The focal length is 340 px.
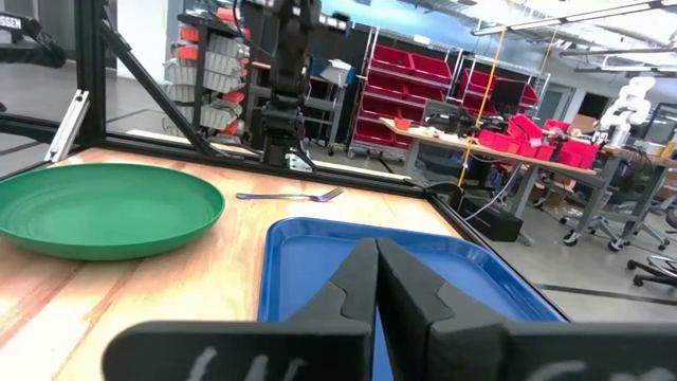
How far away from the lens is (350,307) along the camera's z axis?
0.062 m

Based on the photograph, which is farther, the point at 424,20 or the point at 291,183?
the point at 424,20

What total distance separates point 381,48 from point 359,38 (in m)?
0.308

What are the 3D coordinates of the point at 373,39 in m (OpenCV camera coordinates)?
(0.415, -1.866, 4.148)

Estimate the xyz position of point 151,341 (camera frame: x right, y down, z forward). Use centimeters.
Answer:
(-1.9, 1.5, 3.5)

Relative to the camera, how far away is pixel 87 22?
0.601 metres

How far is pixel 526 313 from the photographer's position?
0.429 metres

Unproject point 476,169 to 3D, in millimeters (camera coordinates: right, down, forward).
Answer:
(1601, -272, 3994)

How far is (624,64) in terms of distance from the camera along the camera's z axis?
205.15 inches

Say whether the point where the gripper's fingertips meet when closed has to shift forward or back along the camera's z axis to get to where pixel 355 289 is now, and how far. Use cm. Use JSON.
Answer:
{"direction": "back", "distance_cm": 4.0}

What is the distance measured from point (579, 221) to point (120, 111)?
16.321 feet

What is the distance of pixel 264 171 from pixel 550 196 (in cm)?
468.5

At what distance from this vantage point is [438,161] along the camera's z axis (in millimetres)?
3621

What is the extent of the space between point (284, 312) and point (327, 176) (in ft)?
1.460

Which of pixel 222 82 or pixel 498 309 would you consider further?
pixel 222 82

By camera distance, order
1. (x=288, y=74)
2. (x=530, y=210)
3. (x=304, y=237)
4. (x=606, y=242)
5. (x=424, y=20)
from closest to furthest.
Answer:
(x=304, y=237)
(x=288, y=74)
(x=606, y=242)
(x=530, y=210)
(x=424, y=20)

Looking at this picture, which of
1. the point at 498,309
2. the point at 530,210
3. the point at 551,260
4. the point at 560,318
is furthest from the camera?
the point at 530,210

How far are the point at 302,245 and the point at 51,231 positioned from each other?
29.5 centimetres

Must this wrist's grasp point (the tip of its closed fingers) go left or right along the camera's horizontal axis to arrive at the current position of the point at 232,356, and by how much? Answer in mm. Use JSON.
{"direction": "left", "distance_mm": 22}

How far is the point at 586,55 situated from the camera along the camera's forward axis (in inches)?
204.58

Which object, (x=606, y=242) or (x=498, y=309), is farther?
(x=606, y=242)

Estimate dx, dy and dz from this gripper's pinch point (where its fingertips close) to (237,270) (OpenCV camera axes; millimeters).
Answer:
(-130, 72, 290)

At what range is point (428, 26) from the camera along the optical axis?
16.741 feet

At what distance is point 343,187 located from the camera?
2.506 ft

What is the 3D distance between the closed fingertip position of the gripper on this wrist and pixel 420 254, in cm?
44.8

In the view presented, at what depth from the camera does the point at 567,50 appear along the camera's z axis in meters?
5.259

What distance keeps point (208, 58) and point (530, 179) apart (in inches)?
122.97
